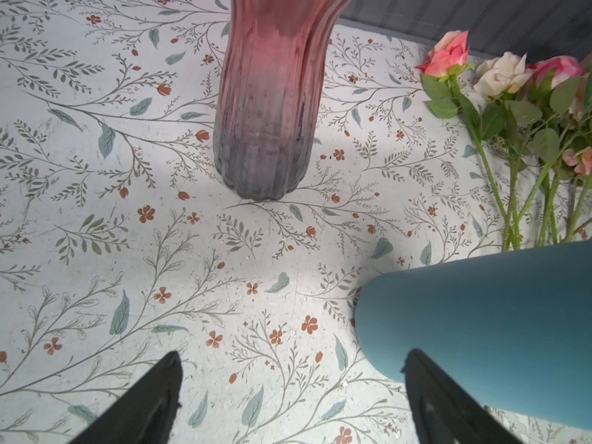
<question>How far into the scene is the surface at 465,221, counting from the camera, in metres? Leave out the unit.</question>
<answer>0.340</answer>
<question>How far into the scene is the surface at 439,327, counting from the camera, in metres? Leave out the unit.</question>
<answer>0.157</answer>
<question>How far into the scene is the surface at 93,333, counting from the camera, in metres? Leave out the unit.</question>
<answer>0.210</answer>
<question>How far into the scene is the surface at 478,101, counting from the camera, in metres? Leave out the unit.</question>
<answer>0.430</answer>
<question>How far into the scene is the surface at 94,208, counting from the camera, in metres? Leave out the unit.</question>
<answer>0.240</answer>
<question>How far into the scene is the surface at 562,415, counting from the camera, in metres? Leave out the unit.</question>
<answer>0.113</answer>
